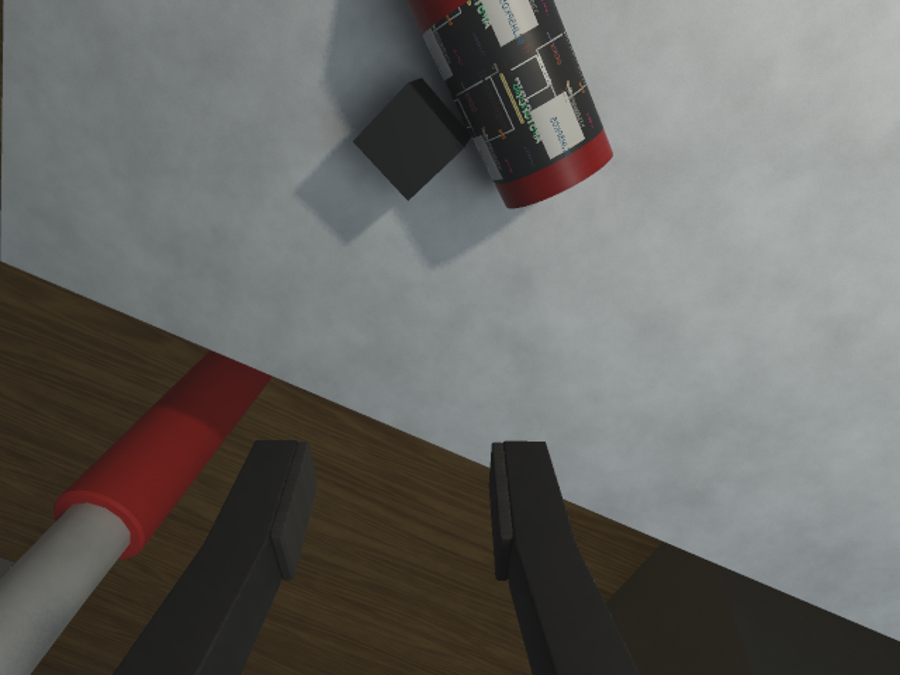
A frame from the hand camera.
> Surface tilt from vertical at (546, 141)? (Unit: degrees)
83
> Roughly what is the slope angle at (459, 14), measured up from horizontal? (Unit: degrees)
17
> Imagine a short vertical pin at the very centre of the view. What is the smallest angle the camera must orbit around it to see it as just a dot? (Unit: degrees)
29
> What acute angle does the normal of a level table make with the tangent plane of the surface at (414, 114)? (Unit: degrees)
90
